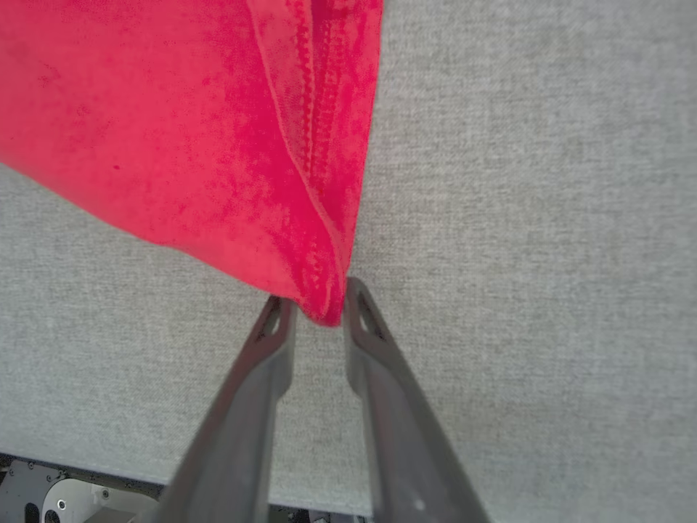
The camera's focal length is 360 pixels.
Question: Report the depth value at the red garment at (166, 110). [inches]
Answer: 4.6

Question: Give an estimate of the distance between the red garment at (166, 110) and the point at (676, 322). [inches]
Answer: 6.9

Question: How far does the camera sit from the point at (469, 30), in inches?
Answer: 4.4

